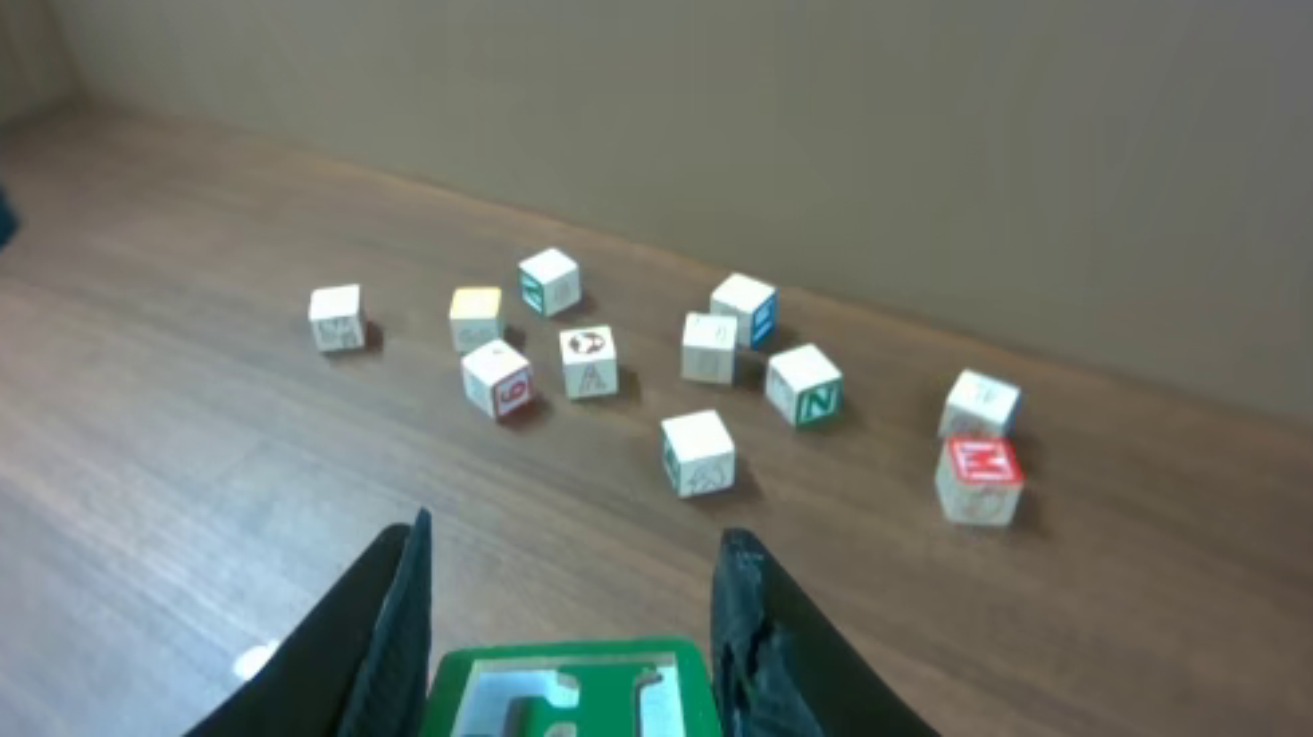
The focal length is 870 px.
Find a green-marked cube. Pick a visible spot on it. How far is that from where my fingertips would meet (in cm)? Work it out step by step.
Where the fingertips would meet: at (575, 573), depth: about 9.5 cm
Green-marked cube: at (564, 695), depth: about 8.7 cm
Ahead = object depth - fingertip depth = 8.7 - 9.5 = -0.8 cm
Right of the fingertips: about -0.1 cm
Down from the fingertips: about 0.9 cm
Straight-line distance = sqrt(ahead^2 + right^2 + down^2) = sqrt((-0.8)^2 + (-0.1)^2 + 0.9^2) = 1.2 cm
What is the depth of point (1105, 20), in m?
0.42
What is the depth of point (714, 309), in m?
0.55
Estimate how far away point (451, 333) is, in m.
0.58
